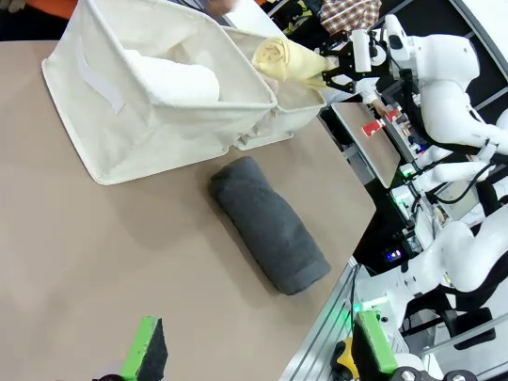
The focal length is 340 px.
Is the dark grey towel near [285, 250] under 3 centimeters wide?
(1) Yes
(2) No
2
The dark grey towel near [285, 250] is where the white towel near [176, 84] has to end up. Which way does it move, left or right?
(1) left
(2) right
2
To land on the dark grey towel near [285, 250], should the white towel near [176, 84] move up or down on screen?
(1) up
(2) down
2
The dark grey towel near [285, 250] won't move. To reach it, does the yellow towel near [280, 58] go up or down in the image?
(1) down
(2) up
1
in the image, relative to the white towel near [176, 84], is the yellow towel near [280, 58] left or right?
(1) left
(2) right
2
